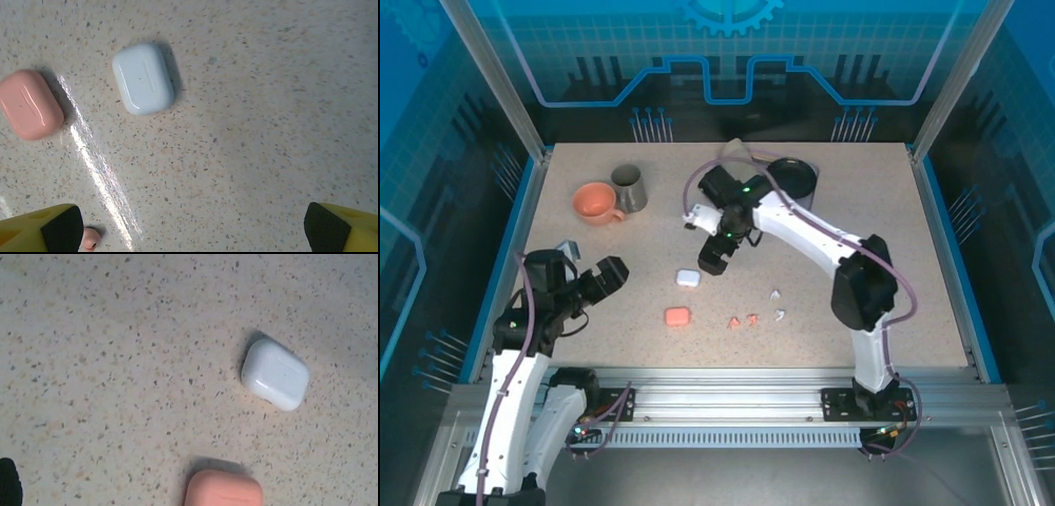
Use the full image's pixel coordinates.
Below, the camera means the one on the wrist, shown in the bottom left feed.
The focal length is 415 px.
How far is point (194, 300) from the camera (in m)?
0.312
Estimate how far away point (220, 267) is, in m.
0.330
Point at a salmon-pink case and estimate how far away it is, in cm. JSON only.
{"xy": [222, 505], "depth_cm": 27.6}
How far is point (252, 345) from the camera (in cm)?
33.6
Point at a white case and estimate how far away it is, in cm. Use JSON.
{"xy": [274, 374], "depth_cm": 31.6}
